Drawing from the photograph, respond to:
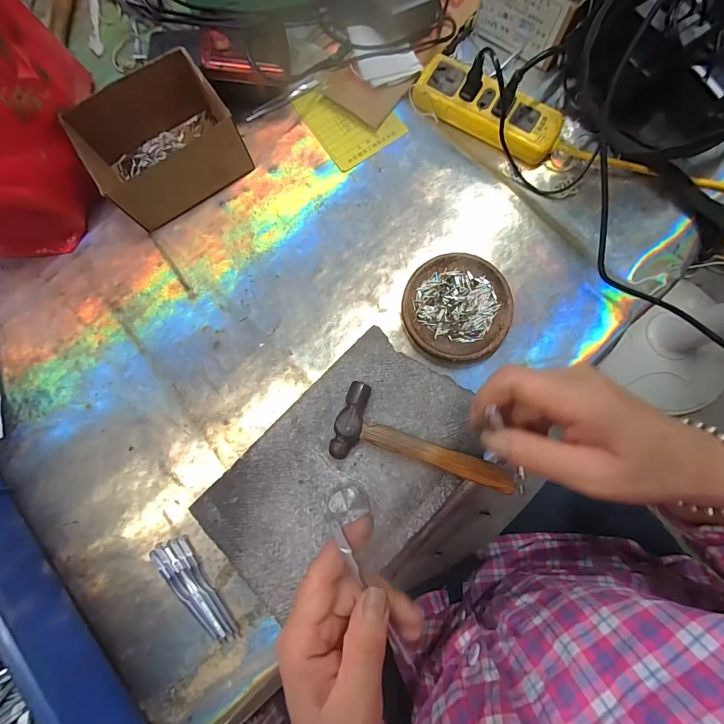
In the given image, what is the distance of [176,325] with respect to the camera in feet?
1.267

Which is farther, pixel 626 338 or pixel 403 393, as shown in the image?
pixel 626 338

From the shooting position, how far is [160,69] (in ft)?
1.220

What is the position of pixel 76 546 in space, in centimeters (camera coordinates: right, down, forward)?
(-28.8, 18.6, 34.8)

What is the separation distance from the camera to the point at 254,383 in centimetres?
37.4

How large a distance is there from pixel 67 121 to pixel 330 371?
1.245 ft

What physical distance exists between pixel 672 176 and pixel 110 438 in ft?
2.294

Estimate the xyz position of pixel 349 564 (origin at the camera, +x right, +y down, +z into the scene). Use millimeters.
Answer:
(-7, 118, 202)

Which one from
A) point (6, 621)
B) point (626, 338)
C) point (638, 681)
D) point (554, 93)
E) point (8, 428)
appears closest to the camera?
point (638, 681)

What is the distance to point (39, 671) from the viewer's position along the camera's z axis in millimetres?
274

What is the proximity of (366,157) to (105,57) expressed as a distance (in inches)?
14.70

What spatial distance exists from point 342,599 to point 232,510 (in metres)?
0.131

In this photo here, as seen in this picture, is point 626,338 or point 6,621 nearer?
point 6,621

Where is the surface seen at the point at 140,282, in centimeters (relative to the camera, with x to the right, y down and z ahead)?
(-25.5, -9.1, 39.8)

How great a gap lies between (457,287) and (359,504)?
0.243m

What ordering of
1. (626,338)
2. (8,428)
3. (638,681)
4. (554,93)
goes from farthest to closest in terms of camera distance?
(626,338) → (554,93) → (8,428) → (638,681)

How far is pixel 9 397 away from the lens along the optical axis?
0.377 m

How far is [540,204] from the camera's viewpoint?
1.324 ft

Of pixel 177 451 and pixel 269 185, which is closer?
pixel 177 451

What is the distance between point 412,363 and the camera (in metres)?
0.317

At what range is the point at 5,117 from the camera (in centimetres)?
31.5

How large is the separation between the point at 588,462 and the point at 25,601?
0.477 metres

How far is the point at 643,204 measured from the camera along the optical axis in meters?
0.404
